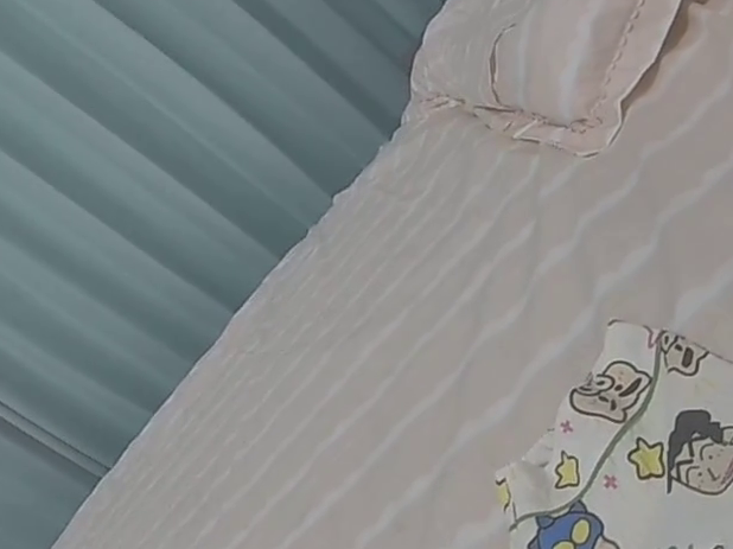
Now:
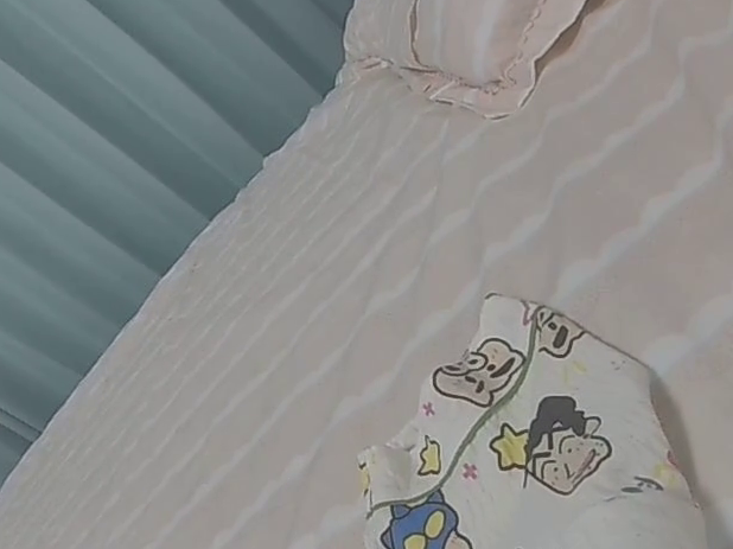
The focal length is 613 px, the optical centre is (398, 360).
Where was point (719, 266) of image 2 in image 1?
out of view
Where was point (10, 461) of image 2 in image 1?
[80, 494]
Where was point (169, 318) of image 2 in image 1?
[249, 351]
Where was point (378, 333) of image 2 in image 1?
[492, 360]
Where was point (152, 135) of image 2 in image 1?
[219, 175]
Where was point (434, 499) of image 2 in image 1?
[577, 509]
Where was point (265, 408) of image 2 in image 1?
[375, 434]
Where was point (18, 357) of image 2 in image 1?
[85, 393]
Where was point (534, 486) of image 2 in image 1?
[679, 490]
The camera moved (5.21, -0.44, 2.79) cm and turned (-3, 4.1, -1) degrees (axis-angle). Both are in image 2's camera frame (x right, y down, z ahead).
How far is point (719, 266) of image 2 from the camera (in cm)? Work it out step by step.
Match in image 1: out of view, so can't triangulate
Depth by eye ≈ 25.7 cm
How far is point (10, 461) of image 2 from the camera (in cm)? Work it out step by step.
Match in image 1: (80, 494)
Lens distortion: too large to triangulate
Depth by eye ≈ 163.4 cm
